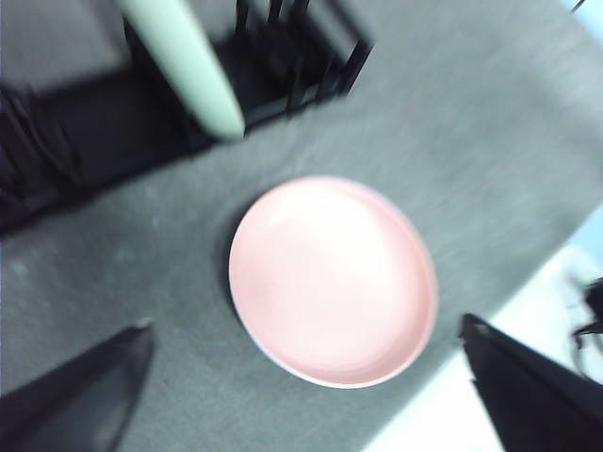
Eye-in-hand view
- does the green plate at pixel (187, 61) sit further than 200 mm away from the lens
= Yes.
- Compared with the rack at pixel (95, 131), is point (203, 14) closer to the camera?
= No.
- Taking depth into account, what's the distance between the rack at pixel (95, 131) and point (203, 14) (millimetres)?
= 206
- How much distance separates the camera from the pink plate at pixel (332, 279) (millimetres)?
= 422
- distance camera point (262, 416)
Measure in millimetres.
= 361
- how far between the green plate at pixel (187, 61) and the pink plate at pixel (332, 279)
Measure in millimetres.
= 236
